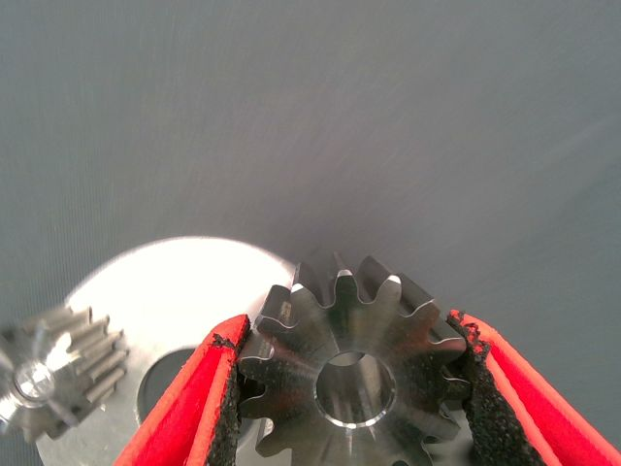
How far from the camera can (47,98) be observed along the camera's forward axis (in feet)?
0.490

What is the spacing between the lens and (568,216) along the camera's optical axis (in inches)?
6.67

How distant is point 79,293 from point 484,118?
18.9 cm

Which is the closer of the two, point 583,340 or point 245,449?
point 245,449

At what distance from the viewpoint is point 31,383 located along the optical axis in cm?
12.6

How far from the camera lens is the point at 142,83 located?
0.501ft

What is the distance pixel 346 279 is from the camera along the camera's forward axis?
76 mm

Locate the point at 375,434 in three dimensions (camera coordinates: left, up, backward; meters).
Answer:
(-0.012, -0.043, -0.078)

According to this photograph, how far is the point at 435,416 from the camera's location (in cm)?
7.8

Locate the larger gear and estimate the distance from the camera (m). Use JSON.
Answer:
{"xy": [330, 329], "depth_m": 0.076}

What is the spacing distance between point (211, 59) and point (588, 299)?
20.0 cm

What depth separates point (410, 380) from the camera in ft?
0.253

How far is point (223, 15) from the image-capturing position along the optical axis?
0.155 meters

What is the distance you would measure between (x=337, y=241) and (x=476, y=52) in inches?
4.12

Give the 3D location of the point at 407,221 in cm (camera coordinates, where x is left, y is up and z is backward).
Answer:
(-4.0, 0.3, -16.5)

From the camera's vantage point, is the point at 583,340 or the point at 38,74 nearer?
the point at 38,74

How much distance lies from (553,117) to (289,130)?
0.120m

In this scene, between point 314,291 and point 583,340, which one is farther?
point 583,340
